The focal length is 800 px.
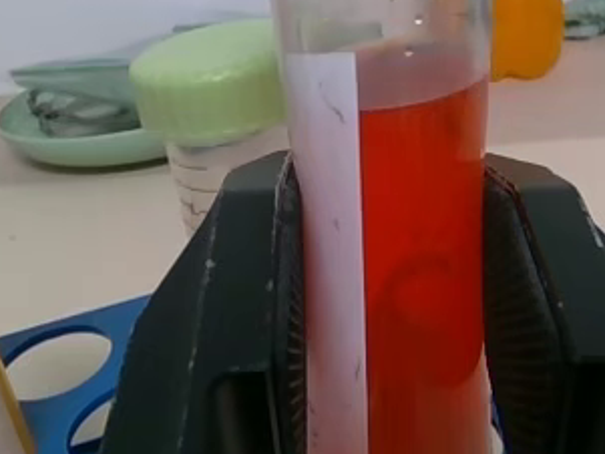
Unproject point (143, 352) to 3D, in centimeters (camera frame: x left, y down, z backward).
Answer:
(1.4, 1.1, -7.0)

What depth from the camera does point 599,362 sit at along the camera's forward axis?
0.218ft

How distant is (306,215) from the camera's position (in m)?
0.092

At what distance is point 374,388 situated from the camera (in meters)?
0.095

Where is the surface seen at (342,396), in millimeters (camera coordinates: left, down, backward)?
(-5, 20, -97)

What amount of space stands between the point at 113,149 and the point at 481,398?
427mm

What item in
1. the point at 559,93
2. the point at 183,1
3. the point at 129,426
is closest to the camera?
the point at 129,426

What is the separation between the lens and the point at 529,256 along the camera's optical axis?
0.077 m

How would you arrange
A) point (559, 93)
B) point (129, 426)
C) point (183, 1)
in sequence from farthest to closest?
point (183, 1) > point (559, 93) > point (129, 426)

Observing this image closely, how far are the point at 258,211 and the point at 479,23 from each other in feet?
0.104

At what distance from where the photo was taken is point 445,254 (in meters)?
0.090

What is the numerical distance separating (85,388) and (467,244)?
0.128 m

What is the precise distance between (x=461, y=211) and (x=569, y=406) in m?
0.028

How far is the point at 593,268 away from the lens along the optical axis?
7.3cm

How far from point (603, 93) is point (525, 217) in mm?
412

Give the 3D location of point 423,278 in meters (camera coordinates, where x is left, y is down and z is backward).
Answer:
(-0.014, 0.006, -0.090)

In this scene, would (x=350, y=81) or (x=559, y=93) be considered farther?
(x=559, y=93)

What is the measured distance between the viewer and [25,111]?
577 mm

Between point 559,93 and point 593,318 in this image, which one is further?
point 559,93

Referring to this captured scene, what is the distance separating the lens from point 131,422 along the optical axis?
0.067 m

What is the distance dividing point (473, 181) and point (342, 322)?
22 millimetres

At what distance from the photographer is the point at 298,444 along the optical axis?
7.5 cm
